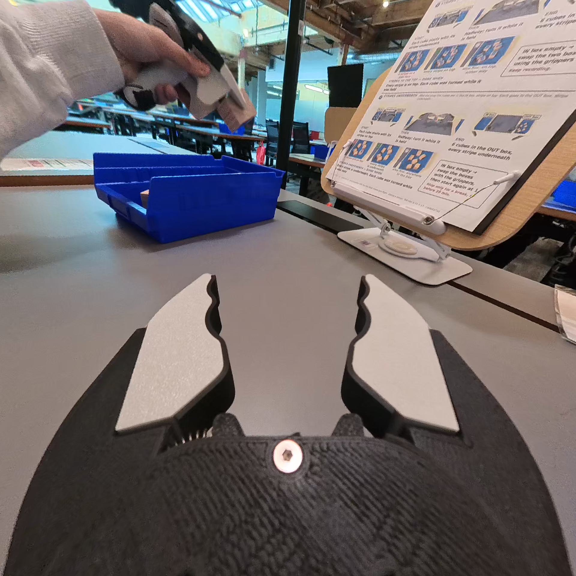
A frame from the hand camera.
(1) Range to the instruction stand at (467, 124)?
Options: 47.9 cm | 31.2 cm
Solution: 31.2 cm
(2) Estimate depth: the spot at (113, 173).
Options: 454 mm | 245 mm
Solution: 454 mm
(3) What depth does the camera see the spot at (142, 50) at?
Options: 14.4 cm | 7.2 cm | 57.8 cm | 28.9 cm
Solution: 28.9 cm
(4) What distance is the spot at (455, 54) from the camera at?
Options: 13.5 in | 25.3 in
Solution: 13.5 in
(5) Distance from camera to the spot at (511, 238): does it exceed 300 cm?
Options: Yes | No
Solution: No
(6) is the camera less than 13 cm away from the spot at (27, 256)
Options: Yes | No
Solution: No
